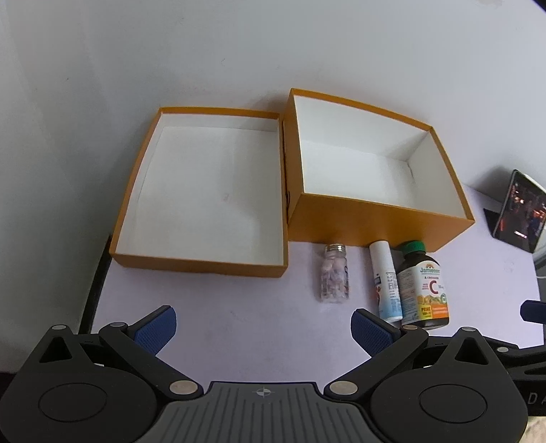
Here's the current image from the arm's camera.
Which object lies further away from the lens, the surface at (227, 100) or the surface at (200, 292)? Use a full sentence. When the surface at (227, 100) and the surface at (200, 292) are compared by camera distance, the farther is the surface at (227, 100).
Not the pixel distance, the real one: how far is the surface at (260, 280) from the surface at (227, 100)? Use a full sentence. From the surface at (260, 280) to the surface at (227, 100) it is 13.7 in.
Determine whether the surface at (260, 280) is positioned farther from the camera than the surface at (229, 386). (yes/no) yes
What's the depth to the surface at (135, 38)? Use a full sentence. Measured from the camera, the surface at (135, 38) is 14.0 in away.
